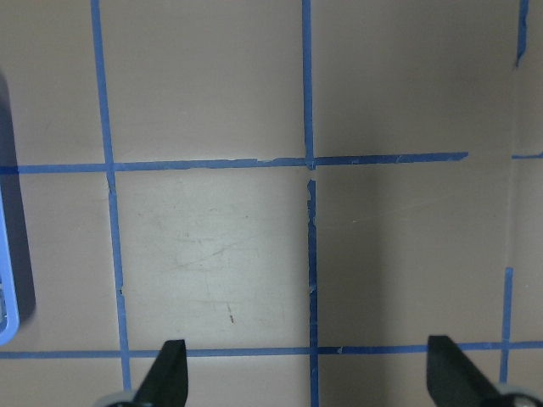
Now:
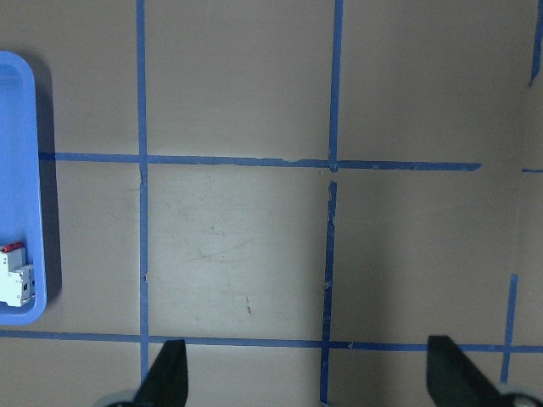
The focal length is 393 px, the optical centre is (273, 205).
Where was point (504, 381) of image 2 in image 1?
[504, 380]
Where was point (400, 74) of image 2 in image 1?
[375, 61]
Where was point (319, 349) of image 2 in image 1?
[307, 356]
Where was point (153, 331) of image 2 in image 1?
[133, 346]
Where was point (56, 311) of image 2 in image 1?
[31, 330]
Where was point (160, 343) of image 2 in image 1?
[142, 356]
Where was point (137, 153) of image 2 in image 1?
[102, 161]
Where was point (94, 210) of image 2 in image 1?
[63, 224]
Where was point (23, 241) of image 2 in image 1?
out of view
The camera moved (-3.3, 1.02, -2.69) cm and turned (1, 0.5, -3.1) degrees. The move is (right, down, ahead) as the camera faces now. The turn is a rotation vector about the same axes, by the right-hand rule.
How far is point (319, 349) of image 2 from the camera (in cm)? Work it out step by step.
Same point in image 1: (307, 356)
Lens distortion: small
Corrected for the turn = (307, 356) rotated by (-1, -0.5, 3.1) degrees = (295, 365)
Disparity in x = 295 - 319 = -24 px
Pixels from centre = 295 - 273 = 22 px
Depth = (focal length * move right - pixels from centre * move ahead) / disparity = (393 * (-3.3) - 22 * (-2.69)) / (-24) = (-1296.9 - (-59.18)) / (-24) = -1237.72 / (-24) = 51.6 cm
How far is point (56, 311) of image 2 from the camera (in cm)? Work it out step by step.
Same point in image 1: (31, 330)
Lens distortion: small
Corrected for the turn = (31, 330) rotated by (-1, -0.5, 3.1) degrees = (18, 325)
Disparity in x = 18 - 56 = -38 px
Pixels from centre = 18 - 273 = -255 px
Depth = (focal length * move right - pixels from centre * move ahead) / disparity = (393 * (-3.3) - (-255) * (-2.69)) / (-38) = (-1296.9 - 685.95) / (-38) = -1982.85 / (-38) = 52.2 cm
